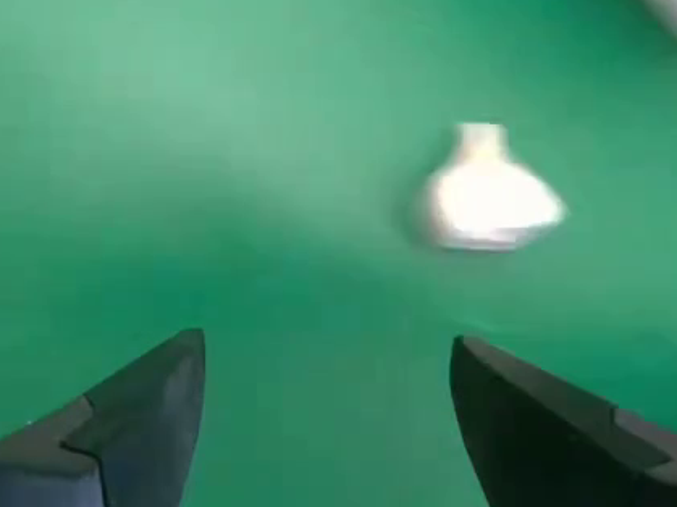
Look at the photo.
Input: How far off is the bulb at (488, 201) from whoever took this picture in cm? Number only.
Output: 16.3
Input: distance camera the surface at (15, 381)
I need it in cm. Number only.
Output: 15.8
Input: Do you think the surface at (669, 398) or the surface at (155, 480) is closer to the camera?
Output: surface at (155, 480)
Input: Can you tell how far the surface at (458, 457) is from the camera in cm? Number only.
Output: 19.5
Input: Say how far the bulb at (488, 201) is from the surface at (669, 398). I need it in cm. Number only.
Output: 11.9
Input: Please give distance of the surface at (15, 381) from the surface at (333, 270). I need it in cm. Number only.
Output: 11.1
